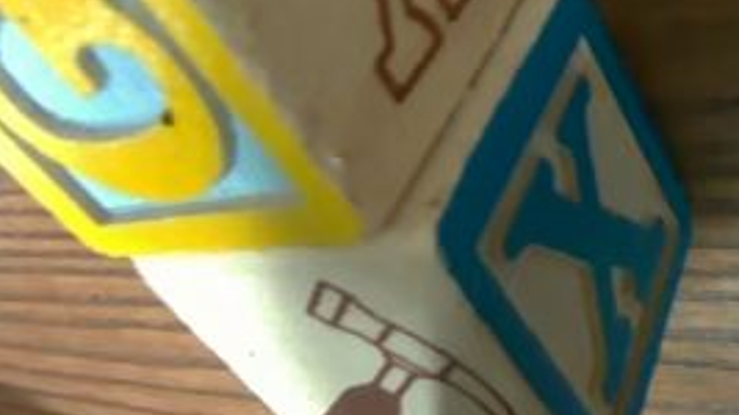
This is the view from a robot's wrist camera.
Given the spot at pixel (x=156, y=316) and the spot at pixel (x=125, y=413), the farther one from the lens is the spot at pixel (x=125, y=413).
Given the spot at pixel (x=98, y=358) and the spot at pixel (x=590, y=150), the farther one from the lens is the spot at pixel (x=98, y=358).
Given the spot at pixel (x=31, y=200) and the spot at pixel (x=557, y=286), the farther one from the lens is the spot at pixel (x=31, y=200).
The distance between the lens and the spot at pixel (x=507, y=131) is 6 cm.
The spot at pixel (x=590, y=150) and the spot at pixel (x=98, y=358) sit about 15 cm from each other.
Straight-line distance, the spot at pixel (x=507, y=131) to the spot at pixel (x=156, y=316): 11 cm.
